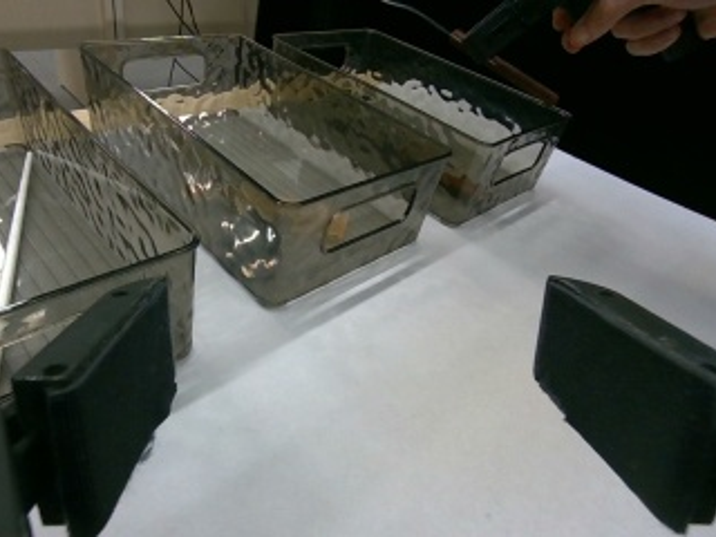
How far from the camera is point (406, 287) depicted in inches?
13.31

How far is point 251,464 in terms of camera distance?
215mm

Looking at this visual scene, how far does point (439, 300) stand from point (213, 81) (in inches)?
12.20

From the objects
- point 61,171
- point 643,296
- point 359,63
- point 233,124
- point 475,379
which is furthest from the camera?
point 359,63

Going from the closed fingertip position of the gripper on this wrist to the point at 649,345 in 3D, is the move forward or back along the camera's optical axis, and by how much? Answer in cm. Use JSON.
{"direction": "back", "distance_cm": 4.0}

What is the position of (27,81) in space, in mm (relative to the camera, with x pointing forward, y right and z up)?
(301, -217, 123)

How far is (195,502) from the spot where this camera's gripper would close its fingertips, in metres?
0.140

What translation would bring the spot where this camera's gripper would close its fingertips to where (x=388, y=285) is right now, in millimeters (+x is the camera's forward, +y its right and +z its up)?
(222, 20, -4)

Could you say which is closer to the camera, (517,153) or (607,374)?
(607,374)

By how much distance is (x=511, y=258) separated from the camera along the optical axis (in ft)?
1.297

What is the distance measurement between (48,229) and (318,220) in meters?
0.180

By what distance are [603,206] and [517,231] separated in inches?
5.28

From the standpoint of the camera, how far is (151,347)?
8.2 centimetres

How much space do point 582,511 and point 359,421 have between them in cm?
11.2

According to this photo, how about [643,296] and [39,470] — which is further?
[643,296]

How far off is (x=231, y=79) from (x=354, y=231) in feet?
0.741

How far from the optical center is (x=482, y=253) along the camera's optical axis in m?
0.390

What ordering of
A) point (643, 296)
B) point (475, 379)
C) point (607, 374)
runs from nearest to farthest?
point (607, 374) < point (475, 379) < point (643, 296)

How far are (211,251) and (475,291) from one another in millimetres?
185

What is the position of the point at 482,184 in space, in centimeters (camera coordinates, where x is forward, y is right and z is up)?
(39.3, 9.7, 6.6)

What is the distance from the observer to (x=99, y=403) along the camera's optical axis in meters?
0.064

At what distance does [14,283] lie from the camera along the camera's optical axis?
25.5cm

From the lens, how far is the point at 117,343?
2.77 inches

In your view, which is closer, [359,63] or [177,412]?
[177,412]

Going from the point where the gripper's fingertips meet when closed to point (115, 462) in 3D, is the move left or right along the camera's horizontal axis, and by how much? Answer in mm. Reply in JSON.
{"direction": "left", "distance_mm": 36}

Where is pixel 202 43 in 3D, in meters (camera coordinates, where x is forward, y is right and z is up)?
(0.431, -0.142, 0.205)

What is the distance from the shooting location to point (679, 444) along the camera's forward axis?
70mm
